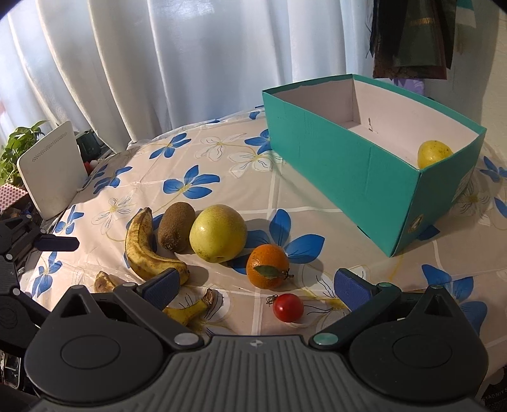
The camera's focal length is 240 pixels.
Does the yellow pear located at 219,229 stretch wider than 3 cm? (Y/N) Y
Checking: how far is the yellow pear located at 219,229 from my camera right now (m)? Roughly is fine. 0.23 m
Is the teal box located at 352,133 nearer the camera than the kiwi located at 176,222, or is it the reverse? The teal box
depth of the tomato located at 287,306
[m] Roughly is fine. 0.19 m
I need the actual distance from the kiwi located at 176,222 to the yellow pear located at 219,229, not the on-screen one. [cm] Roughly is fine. 7 cm
